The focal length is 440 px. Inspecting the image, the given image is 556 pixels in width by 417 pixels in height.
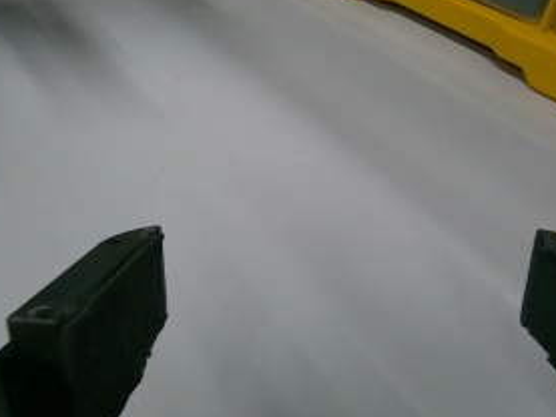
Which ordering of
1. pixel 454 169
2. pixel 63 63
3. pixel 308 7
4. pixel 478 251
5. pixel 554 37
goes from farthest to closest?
pixel 308 7 → pixel 63 63 → pixel 554 37 → pixel 454 169 → pixel 478 251

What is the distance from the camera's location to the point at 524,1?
22.7cm

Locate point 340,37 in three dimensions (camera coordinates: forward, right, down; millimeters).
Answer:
(277, 40, -109)

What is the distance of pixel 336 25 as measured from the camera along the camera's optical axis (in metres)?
0.287

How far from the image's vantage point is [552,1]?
0.695ft

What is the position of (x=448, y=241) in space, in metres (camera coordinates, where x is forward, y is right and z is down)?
(0.169, 0.068, 0.013)

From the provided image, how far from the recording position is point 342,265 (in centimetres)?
16.5

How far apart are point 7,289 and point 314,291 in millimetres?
114

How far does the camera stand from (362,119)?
22.2 cm

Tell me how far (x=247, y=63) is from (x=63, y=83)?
106mm

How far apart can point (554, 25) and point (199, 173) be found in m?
0.198

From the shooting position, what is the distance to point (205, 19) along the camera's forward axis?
0.983ft

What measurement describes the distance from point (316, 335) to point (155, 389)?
54mm

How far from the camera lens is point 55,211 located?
19.0cm

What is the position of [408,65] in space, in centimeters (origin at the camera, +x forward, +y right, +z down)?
(25.3, 7.7, -8.4)

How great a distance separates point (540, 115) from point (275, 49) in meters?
0.155

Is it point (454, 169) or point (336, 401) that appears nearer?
point (336, 401)

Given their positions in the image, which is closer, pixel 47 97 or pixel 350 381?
pixel 350 381

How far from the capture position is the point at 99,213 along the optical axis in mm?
189

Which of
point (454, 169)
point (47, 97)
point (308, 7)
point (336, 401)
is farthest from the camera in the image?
point (308, 7)

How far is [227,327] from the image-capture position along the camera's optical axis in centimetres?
15.1

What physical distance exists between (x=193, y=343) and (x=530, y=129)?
0.187 meters

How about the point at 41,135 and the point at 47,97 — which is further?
the point at 47,97
